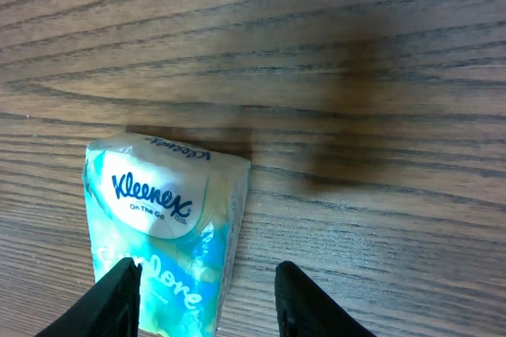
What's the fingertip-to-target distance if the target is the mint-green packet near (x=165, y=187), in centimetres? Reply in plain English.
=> Distance is 3.1 centimetres.
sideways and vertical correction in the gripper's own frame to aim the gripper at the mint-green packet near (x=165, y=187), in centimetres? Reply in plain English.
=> Shift 1.5 centimetres left and 2.5 centimetres up.
